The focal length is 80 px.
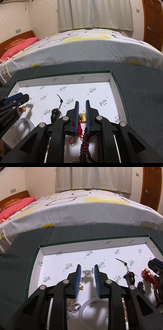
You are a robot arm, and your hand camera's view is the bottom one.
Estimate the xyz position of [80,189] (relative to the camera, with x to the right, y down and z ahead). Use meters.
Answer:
(-0.042, -1.220, 1.253)

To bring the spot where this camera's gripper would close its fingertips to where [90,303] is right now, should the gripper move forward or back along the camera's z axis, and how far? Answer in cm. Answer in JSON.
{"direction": "back", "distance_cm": 2.2}

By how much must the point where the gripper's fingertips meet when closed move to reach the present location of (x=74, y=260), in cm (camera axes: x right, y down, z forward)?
(-2.6, -0.7, 4.7)

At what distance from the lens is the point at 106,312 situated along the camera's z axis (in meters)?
0.092

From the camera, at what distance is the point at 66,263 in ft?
0.564

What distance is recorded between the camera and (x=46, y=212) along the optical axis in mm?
339

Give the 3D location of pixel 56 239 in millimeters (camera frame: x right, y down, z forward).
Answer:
(-94, -35, 274)

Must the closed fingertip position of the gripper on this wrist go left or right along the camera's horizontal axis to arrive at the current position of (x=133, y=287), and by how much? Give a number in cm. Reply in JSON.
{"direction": "right", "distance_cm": 4.0}

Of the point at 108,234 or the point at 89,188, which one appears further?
the point at 89,188

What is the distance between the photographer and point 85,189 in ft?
4.072

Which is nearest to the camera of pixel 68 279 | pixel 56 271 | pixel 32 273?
pixel 68 279

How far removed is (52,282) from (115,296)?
13.0 centimetres

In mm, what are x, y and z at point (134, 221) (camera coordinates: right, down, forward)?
(276, -140, 315)

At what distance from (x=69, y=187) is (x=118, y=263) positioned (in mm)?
1739

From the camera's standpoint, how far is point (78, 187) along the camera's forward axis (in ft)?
3.998

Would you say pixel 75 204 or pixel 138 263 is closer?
pixel 138 263

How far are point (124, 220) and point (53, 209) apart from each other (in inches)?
14.04

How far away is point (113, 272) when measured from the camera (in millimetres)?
145

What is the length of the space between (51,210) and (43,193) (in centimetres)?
168.6

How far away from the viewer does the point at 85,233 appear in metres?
0.280

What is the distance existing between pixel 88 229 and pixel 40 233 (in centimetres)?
22.0

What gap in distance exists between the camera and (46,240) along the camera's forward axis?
0.273m

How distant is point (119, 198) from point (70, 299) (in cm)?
63.5

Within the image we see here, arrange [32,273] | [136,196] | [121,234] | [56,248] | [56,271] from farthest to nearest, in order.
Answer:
[136,196]
[121,234]
[56,248]
[56,271]
[32,273]

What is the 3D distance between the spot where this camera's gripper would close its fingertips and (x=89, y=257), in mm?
51

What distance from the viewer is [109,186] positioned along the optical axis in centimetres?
111.9
